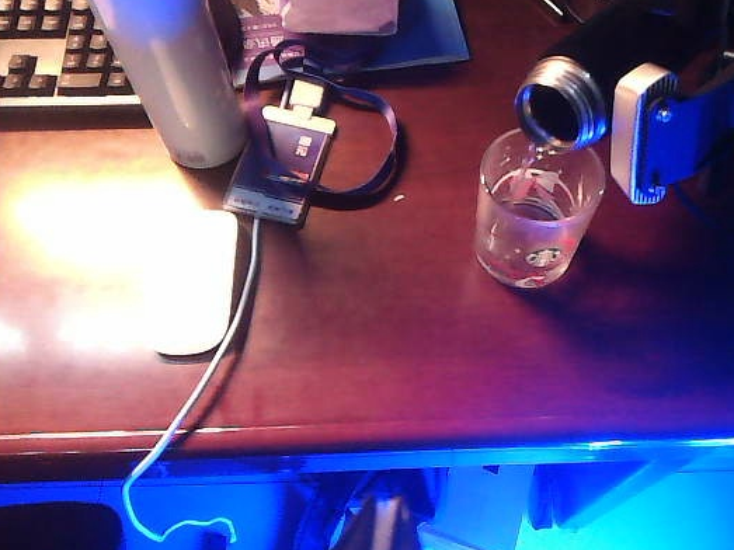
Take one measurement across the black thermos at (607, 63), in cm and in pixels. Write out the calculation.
Real size ≈ 9.9 cm
Opposite edges: (528, 134), (661, 16)
Size in the image = √((661 − 528)² + (134 − 16)²) = 178 px
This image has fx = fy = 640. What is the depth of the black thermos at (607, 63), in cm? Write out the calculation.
Depth = focal length × real size / size in the image = 640 × 9.9 / 178 = 35.6 cm
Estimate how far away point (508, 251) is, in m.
0.422
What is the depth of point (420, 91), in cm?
55.3
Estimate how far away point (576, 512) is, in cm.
99.2
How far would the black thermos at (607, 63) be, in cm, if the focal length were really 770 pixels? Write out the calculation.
Depth = focal length × real size / size in the image = 770 × 9.9 / 178 = 42.8 cm
